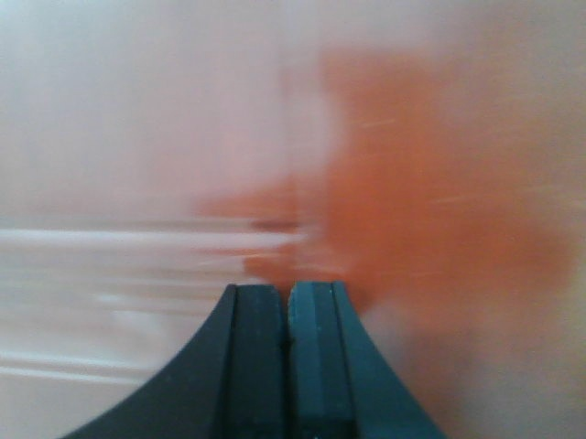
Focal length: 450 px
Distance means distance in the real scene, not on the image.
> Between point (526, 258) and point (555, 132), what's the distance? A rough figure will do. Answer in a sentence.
The vector from point (526, 258) to point (555, 132) has a length of 32 millimeters.
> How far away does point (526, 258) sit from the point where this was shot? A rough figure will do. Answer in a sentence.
The camera depth at point (526, 258) is 113 millimeters.
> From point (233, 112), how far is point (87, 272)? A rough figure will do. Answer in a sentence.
As the crow flies, point (233, 112) to point (87, 272) is 69 millimeters.
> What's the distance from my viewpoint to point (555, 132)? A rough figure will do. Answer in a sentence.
The estimated depth of point (555, 132) from the camera is 102 millimeters.
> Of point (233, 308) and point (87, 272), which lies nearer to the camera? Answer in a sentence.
Checking point (233, 308) against point (87, 272), the one with less depth is point (233, 308).
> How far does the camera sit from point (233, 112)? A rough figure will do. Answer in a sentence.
The camera's distance to point (233, 112) comes out to 116 millimeters.
